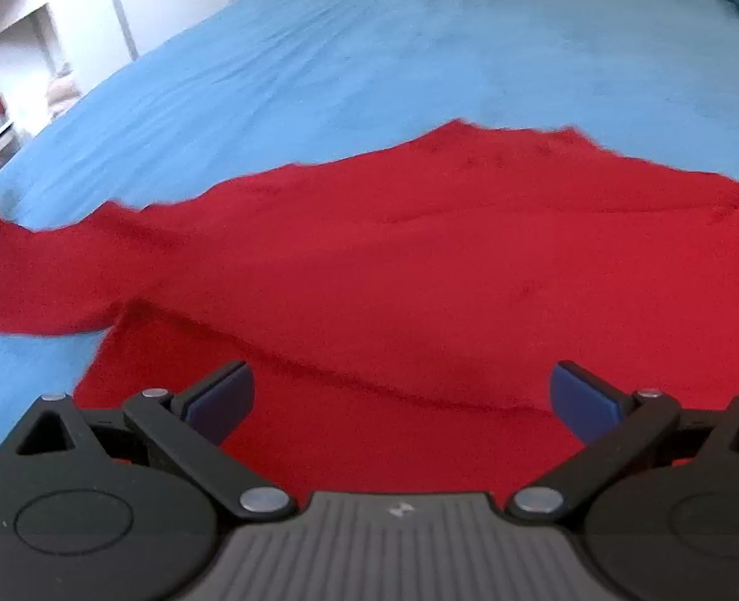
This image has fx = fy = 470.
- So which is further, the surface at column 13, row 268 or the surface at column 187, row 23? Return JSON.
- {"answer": "surface at column 187, row 23"}
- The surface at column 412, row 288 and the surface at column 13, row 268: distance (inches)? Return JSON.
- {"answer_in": 15}
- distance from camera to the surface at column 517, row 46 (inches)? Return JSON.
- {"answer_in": 20}
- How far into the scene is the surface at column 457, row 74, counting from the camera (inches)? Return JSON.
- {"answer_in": 18}
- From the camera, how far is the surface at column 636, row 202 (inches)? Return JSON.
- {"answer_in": 10}
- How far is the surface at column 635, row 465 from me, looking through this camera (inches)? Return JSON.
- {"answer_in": 3}
